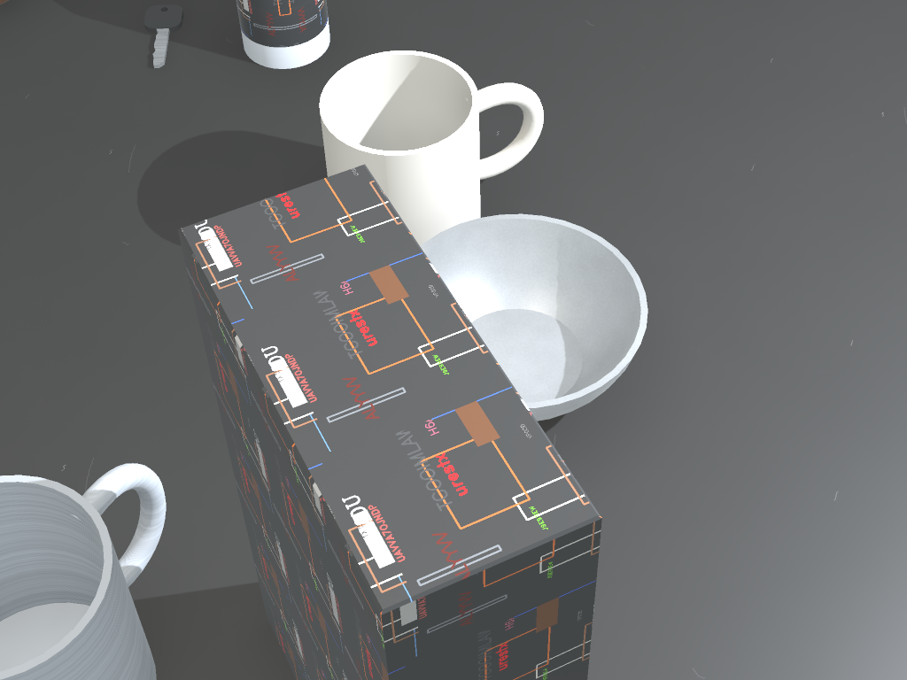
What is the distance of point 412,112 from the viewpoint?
0.748 metres

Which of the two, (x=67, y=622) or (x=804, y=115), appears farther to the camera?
(x=804, y=115)

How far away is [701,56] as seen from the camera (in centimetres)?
83.4

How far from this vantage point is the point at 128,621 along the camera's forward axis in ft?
1.801

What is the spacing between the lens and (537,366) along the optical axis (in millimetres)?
689

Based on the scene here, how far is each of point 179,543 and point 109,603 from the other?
113 millimetres

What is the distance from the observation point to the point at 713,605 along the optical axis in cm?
61.1

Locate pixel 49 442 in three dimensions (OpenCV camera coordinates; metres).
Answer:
(-0.179, 0.045, 0.672)

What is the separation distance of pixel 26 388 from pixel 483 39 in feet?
1.064

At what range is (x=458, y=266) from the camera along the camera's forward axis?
0.704 meters

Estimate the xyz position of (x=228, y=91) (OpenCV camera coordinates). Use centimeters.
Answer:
(-12.2, -13.5, 82.4)

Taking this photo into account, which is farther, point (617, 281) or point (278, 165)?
point (278, 165)

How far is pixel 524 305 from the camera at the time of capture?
0.711m

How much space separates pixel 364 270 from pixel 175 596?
0.803 ft

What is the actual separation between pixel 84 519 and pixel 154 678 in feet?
0.262

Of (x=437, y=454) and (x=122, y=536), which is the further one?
(x=122, y=536)

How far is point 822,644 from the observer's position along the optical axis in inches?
23.57

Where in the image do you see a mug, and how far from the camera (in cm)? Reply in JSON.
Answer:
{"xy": [68, 577], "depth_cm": 59.9}
